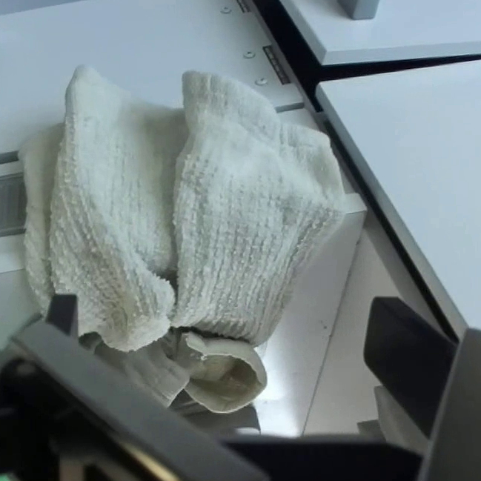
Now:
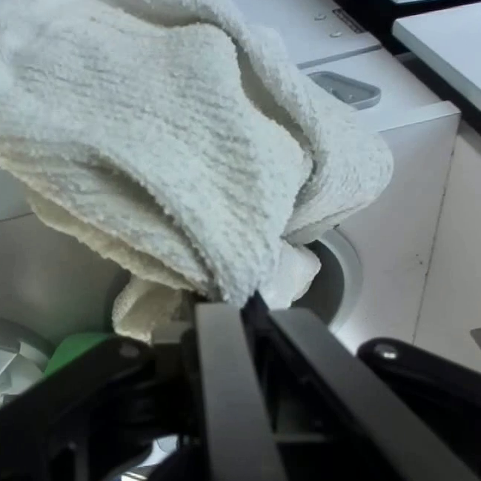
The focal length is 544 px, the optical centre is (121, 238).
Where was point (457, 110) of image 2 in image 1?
[365, 206]
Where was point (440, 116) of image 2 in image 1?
[351, 212]
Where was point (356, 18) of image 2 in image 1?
[286, 60]
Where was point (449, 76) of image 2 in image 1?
[361, 168]
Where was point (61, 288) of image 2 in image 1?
out of view
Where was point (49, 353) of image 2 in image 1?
out of view
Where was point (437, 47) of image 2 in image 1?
[354, 125]
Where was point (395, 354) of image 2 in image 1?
on the gripper
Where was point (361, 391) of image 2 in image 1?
on the gripper
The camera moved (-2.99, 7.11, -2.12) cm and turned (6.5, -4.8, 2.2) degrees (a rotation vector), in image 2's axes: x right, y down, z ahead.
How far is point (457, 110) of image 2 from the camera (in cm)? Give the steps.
In image 1: (365, 206)
Lens distortion: small
Without the rotation = (365, 206) rotated by (-6.5, 4.8, -2.2) degrees = (421, 257)
Disparity in y = 257 - 110 = 147 px
Pixels from centre = 257 - 238 = 19 px
Depth = (focal length * move down - pixels from centre * move ahead) / disparity = (544 * 7.11 - 19 * (-2.12)) / 147 = (3867.84 - (-40.28)) / 147 = 3908.12 / 147 = 26.6 cm
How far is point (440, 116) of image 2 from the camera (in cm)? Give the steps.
In image 1: (351, 212)
Lens distortion: small
Without the rotation = (351, 212) rotated by (-6.5, 4.8, -2.2) degrees = (407, 264)
Disparity in y = 264 - 116 = 148 px
Pixels from centre = 264 - 238 = 26 px
Depth = (focal length * move down - pixels from centre * move ahead) / disparity = (544 * 7.11 - 26 * (-2.12)) / 148 = (3867.84 - (-55.12)) / 148 = 3922.96 / 148 = 26.5 cm
